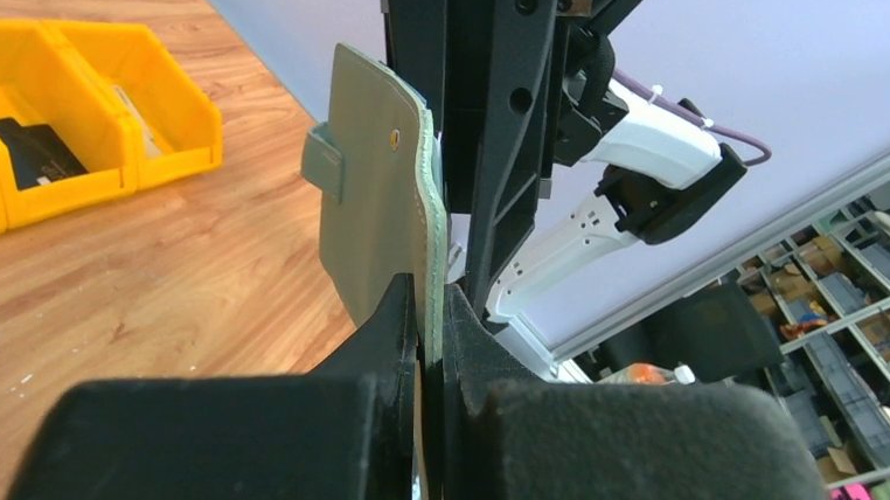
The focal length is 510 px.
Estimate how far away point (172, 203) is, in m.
0.56
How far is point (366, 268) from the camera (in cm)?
17.6
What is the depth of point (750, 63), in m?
0.72
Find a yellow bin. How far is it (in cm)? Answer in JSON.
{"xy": [139, 76], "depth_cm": 59.7}
